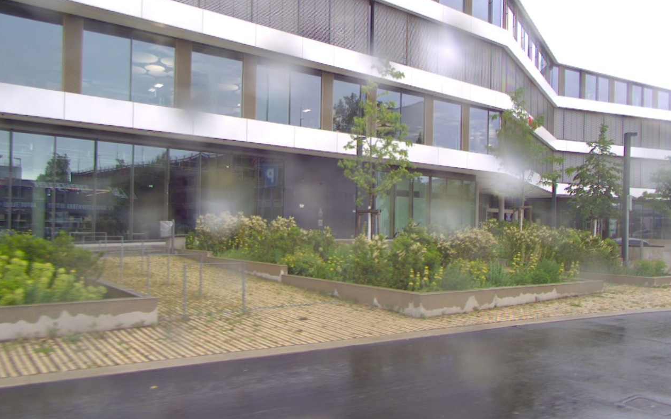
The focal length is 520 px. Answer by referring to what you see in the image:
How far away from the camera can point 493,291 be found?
979 centimetres

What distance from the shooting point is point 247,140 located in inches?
1019

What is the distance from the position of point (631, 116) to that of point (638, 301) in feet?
185

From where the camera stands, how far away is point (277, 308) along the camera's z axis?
836cm

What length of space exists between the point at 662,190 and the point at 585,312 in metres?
31.5

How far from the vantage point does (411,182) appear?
43.9 meters

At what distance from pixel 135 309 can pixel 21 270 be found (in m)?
1.96

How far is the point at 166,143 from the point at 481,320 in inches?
739

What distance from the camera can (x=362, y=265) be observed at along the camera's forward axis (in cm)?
1020

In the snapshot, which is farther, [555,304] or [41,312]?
[555,304]

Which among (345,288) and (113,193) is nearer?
(345,288)

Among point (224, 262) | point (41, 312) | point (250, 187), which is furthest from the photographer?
point (250, 187)

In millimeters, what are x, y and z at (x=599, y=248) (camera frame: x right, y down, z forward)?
(7291, 1067, 15082)

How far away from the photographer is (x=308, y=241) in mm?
13077

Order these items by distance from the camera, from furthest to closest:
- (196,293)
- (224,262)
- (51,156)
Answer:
(51,156), (224,262), (196,293)

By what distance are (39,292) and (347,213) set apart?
24.7 m

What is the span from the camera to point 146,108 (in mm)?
22143

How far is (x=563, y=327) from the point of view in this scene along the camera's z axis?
11.7 meters

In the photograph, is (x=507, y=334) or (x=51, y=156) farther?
(x=51, y=156)

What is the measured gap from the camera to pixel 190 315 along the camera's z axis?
7692mm

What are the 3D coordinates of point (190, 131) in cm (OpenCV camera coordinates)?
(-662, -342, 2357)

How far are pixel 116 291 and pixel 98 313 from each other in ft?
4.05

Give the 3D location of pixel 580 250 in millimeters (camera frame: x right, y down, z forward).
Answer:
(7088, 1146, 15696)
